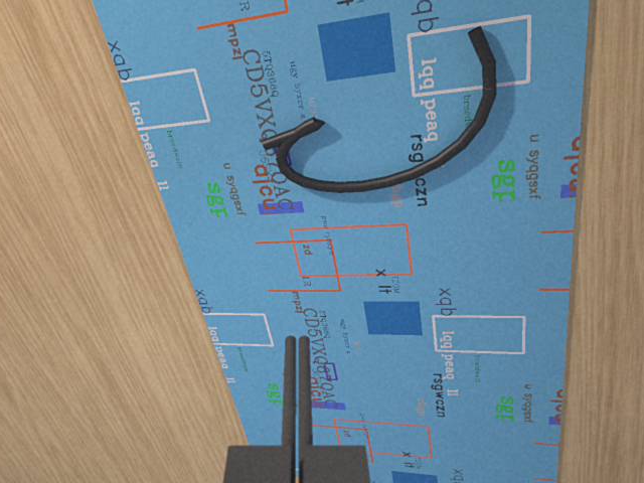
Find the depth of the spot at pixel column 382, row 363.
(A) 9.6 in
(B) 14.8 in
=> (B)
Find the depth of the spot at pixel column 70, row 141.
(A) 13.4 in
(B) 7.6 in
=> (A)
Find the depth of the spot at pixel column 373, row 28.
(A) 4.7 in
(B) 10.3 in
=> (B)
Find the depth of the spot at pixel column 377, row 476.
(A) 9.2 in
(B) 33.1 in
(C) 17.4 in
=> (C)
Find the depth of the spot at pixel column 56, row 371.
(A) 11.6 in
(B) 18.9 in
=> (B)
